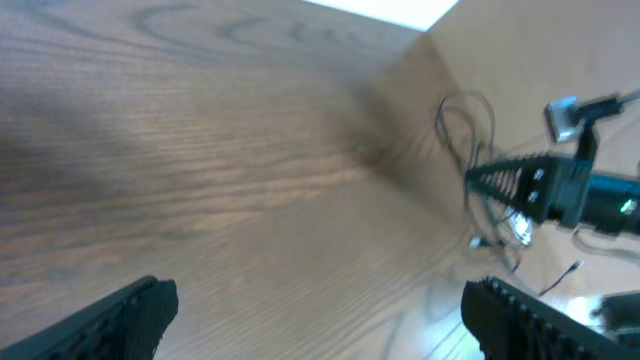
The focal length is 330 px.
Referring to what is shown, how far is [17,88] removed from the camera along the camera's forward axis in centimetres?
26.2

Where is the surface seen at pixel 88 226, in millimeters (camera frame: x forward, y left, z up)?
(252, 183, -36)

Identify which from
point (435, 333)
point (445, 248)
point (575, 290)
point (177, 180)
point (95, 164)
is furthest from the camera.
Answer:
point (575, 290)

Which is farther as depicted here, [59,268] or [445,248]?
[445,248]

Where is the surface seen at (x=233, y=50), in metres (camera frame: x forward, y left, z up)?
(0.429, 0.118, 0.173)

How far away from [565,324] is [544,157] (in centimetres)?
27.3

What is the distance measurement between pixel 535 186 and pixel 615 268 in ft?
2.26

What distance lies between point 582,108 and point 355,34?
1.486ft

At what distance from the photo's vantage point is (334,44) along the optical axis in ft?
1.95

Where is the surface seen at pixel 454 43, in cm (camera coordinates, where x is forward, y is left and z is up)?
(89.2, -36.5, 37.9)

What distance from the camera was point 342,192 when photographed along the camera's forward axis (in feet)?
1.45

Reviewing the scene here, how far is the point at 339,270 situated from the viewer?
384 mm

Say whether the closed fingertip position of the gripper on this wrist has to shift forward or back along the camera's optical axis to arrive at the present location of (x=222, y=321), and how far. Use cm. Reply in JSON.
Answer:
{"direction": "forward", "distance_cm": 18.7}

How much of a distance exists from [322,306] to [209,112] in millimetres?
248

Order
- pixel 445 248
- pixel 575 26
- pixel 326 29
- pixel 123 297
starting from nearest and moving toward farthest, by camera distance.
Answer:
pixel 123 297 → pixel 445 248 → pixel 326 29 → pixel 575 26

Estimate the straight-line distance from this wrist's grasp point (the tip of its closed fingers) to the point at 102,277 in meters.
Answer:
0.23

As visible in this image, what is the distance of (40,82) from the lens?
274 millimetres

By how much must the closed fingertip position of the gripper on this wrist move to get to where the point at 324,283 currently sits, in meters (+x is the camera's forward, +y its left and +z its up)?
(0.268, -0.003, -0.081)

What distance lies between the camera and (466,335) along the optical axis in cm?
47.6

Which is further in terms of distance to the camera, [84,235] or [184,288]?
[184,288]

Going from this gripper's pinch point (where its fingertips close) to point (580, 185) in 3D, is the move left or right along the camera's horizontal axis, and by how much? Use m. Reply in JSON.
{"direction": "right", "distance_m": 0.234}

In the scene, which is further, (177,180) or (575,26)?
(575,26)

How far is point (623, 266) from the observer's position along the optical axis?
73.8 cm

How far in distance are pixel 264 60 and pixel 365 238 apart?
0.934 feet

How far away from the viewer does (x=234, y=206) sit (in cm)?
33.6

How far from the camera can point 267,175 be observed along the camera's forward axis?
0.38m

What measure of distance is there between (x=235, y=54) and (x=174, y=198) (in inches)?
8.86
